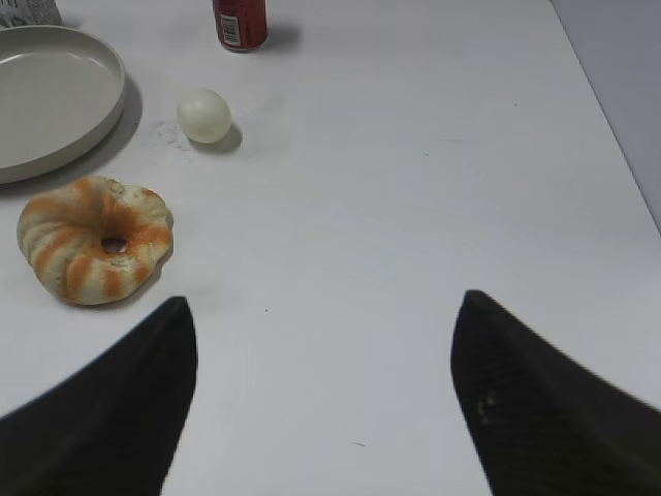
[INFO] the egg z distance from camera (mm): 445
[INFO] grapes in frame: Nope.
